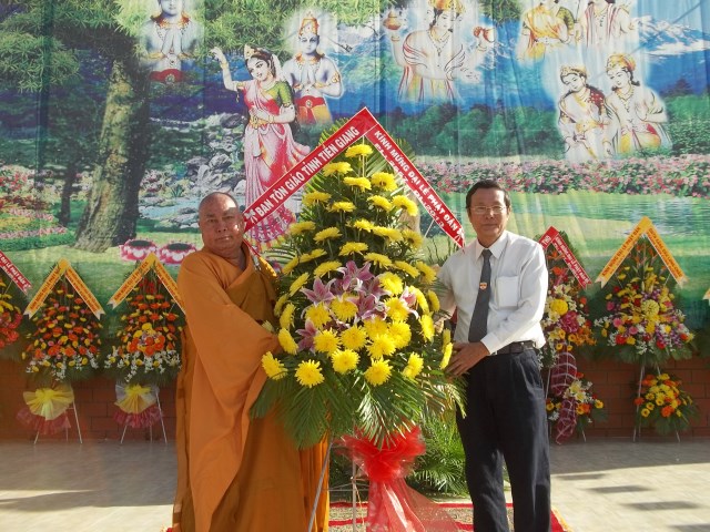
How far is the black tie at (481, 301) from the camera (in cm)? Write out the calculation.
Opposite edges: (489, 250), (476, 342)
Actual size ≈ 34.4 cm
Apparent size = √((489 - 476)² + (342 - 250)²) = 93 px
Focal length ≈ 740 px
Depth = focal length · actual size / apparent size = 740 · 34.4 / 93 = 273.7 cm
